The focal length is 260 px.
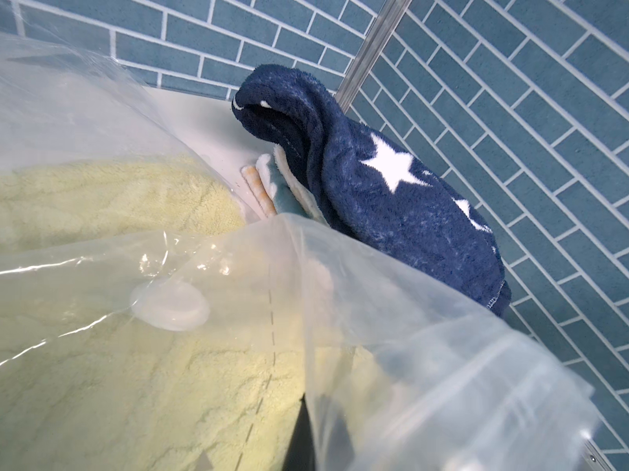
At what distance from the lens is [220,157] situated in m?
0.401

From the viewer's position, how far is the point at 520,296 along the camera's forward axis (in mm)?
505

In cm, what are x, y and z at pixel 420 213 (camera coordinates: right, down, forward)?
(11.0, -2.0, 27.3)

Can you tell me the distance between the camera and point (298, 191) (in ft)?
1.137

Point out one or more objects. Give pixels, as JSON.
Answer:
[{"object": "pale yellow blanket", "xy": [112, 367]}]

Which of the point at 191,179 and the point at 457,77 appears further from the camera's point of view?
the point at 457,77

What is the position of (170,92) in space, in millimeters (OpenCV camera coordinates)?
(-226, -209, 430)

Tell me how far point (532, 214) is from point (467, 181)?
0.412ft

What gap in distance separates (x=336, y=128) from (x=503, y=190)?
39.7 cm

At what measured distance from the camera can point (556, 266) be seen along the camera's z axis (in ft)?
1.504

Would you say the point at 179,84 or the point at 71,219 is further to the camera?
the point at 179,84

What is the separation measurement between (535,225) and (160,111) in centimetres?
64.3

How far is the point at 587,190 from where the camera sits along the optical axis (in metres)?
0.418

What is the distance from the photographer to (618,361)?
42.2 centimetres

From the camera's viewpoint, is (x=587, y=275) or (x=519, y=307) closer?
(x=587, y=275)

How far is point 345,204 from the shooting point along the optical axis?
0.256m

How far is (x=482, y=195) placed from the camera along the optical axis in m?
0.522

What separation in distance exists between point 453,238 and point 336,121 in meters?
0.173
